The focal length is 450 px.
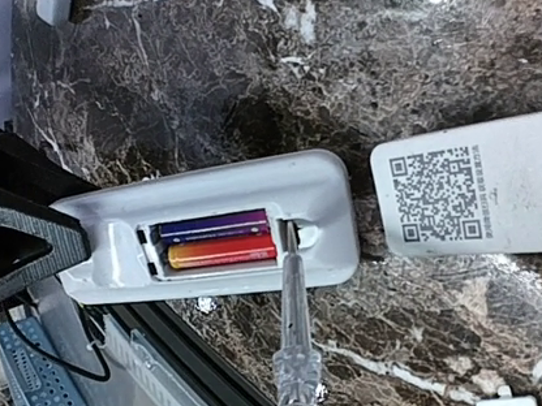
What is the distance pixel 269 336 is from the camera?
8.71 inches

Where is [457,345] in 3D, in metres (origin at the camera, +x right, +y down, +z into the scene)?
(0.067, 0.051, 0.144)

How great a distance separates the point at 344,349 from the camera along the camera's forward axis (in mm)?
185

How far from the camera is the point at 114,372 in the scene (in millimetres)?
425

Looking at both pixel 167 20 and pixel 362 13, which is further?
pixel 167 20

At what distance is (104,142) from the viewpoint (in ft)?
1.023

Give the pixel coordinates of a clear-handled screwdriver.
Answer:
(293, 345)

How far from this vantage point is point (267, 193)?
0.489ft

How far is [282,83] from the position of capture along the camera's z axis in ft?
0.582

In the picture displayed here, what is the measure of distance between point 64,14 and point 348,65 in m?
0.272

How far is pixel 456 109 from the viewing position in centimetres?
12.8

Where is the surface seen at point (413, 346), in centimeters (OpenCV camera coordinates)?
(5.4, 5.5, 15.9)

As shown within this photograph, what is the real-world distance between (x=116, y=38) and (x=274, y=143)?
0.158m

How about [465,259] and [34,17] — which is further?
[34,17]

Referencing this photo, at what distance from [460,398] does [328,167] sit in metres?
0.100

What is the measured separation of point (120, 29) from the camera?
0.265m

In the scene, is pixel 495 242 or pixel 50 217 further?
pixel 50 217

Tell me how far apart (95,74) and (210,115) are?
5.64 inches
